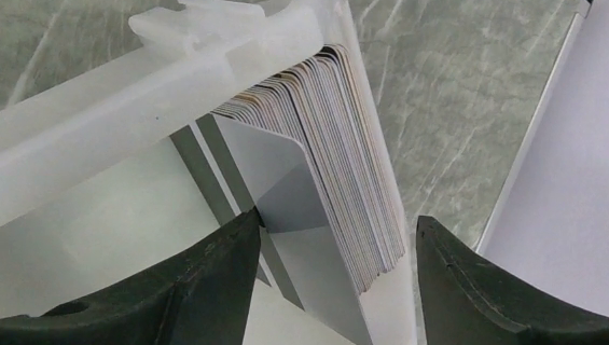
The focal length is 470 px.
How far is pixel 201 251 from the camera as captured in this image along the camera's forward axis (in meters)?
0.11

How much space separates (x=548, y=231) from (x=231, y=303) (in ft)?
0.88

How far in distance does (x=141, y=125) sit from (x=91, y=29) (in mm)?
78

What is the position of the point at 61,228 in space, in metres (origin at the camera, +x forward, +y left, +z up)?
(0.157, 0.077, -0.018)

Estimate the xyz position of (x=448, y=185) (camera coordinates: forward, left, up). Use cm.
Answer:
(25.9, -8.2, -0.8)

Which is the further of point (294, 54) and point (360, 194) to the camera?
point (360, 194)

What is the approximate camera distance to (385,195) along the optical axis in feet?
0.48

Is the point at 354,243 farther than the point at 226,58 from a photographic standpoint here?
Yes

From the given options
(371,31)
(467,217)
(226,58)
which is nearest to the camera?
(226,58)

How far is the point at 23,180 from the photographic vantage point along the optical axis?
81mm

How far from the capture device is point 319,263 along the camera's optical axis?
14.6 cm

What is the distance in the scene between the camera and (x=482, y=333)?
7.0cm

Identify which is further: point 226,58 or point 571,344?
point 226,58

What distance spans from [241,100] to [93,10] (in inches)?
2.62

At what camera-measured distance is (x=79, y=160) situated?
0.09m

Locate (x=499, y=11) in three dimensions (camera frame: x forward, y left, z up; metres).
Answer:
(0.232, -0.102, 0.084)

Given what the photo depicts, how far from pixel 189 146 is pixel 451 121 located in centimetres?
14.6

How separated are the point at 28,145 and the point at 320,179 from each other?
6.9 centimetres

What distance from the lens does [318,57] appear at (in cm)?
11.9

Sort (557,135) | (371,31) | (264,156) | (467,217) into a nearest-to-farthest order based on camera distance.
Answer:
1. (264,156)
2. (371,31)
3. (467,217)
4. (557,135)

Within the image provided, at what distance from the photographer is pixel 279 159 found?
126 mm

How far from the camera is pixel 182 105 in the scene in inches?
3.67
